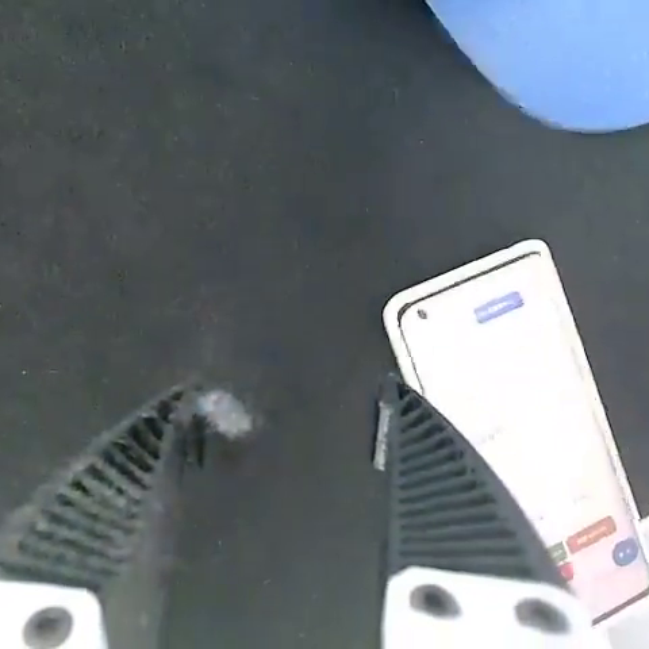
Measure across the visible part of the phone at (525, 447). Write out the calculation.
Real size ≈ 14.9 cm
Edges: (460, 270), (581, 600)
Apparent size = √((581 − 460)² + (600 − 270)²) = 351 px
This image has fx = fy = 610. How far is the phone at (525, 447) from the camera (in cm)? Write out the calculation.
Distance = focal length × real size / apparent size = 610 × 14.9 / 351 = 25.9 cm
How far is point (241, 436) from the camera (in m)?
0.236
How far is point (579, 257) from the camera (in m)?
0.263
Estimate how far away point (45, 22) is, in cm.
22.3
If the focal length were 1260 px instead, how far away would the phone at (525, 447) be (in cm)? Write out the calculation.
Distance = focal length × real size / apparent size = 1260 × 14.9 / 351 = 53.5 cm
